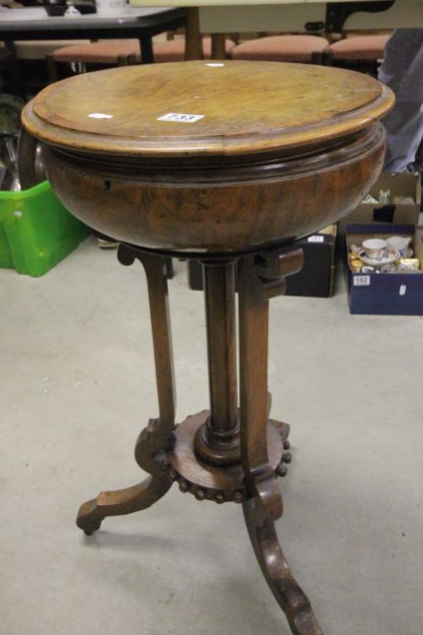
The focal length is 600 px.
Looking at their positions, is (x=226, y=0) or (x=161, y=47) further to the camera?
(x=161, y=47)

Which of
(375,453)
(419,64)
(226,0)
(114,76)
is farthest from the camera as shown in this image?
(419,64)

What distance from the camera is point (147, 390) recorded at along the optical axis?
149cm

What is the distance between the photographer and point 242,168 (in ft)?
1.95

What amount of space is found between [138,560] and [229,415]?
321mm

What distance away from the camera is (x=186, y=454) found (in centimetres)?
104

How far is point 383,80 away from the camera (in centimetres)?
233

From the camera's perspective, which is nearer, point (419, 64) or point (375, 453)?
point (375, 453)

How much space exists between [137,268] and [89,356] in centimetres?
55

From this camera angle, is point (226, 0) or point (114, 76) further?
point (226, 0)

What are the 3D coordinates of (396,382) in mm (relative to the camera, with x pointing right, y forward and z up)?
(452, 1480, -159)

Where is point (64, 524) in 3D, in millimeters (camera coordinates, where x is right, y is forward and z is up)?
(-279, 1160, -393)

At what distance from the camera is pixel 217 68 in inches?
35.8

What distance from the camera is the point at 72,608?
101cm

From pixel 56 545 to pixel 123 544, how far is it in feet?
0.40

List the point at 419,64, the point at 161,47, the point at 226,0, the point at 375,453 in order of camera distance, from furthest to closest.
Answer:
the point at 161,47 → the point at 419,64 → the point at 226,0 → the point at 375,453

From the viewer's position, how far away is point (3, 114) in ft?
8.26

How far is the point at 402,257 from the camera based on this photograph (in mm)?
1819

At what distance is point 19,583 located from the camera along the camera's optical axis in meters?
1.05

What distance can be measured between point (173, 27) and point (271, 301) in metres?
1.08

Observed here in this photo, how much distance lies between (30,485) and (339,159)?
0.94m

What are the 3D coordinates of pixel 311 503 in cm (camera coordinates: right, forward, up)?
(19, 118, -36)

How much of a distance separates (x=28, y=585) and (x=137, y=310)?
93 centimetres
